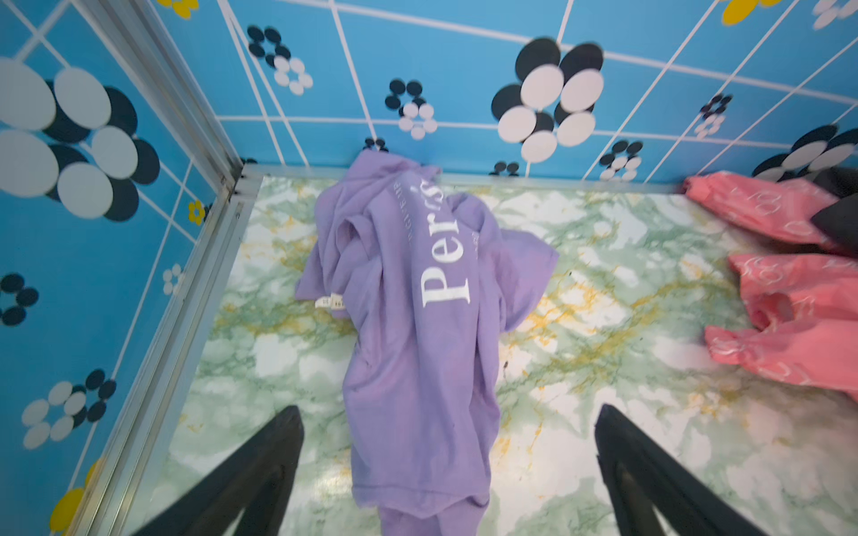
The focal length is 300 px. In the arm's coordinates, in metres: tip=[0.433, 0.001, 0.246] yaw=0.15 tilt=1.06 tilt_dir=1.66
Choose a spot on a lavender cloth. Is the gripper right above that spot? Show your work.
Lavender cloth: pixel (439, 280)
Going straight down, the gripper lands at: (419, 448)
Error right in the picture ≈ 0.012 m
Error up in the picture ≈ 0.134 m
Picture right, in the arm's axes = (cos(yaw), sin(yaw)) = (cos(0.15), sin(0.15)) = (0.989, 0.149)
Picture up, in the arm's axes = (-sin(yaw), cos(yaw)) = (-0.149, 0.989)
Move = error right × picture right + error up × picture up = 0.012 × (0.989, 0.149) + 0.134 × (-0.149, 0.989) = (-0.008, 0.134) m
Target = tip + move = (0.433, 0.001) + (-0.008, 0.134) = (0.425, 0.135) m
Distance to move = √((-0.008)² + 0.134²) = 0.134 m
Lined up (within 0.02 m)? 0.134 ≥ 0.02, so no
